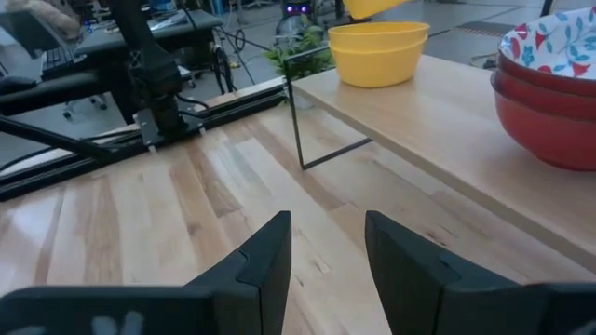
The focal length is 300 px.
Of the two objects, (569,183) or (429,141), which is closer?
(569,183)

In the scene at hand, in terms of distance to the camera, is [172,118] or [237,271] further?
[172,118]

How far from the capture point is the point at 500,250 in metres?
0.331

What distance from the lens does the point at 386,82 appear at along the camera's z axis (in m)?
0.360

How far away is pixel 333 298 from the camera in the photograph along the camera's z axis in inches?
12.33

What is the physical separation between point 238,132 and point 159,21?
2.528 feet

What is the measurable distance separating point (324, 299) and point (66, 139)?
555 millimetres

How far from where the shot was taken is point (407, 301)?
0.073 m

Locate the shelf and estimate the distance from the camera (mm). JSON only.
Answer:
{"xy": [447, 121], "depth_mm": 284}

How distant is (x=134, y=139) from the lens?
25.21 inches

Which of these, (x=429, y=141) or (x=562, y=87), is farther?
(x=429, y=141)

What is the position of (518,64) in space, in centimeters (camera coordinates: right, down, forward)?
(13.0, -6.3, 17.8)

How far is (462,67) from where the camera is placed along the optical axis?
15.04 inches

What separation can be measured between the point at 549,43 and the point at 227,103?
24.56 inches

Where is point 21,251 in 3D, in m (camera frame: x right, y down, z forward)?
(-0.400, 0.118, 0.432)

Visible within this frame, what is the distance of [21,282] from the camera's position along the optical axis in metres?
0.385

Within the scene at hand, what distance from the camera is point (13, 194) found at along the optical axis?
54.9 centimetres

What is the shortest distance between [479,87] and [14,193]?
766 millimetres
